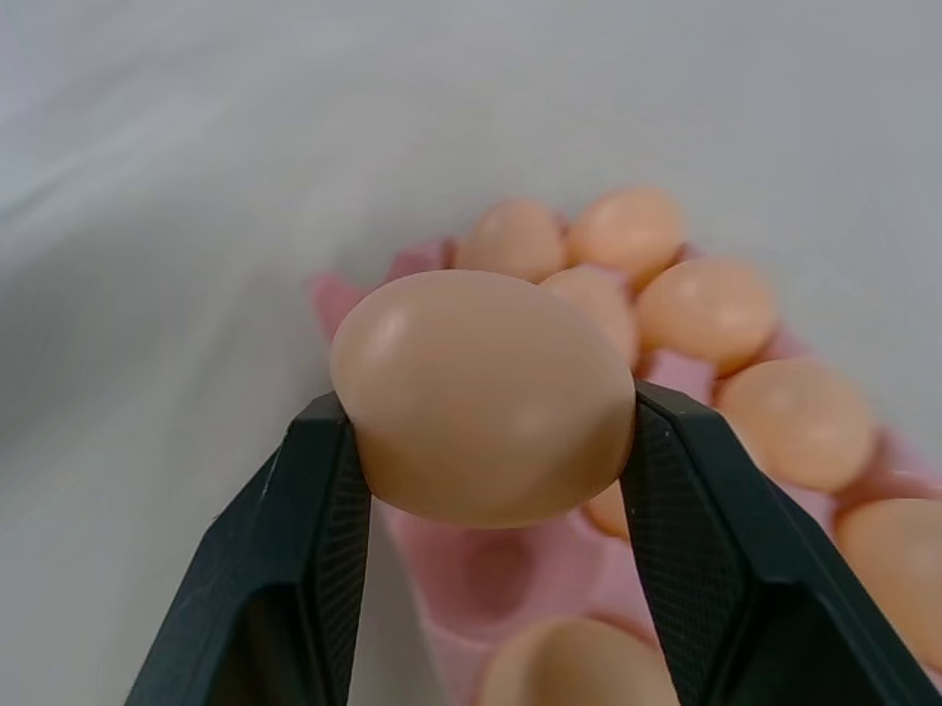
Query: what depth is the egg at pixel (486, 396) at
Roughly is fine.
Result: ~82 mm.
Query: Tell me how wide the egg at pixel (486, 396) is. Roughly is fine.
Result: ~44 mm.
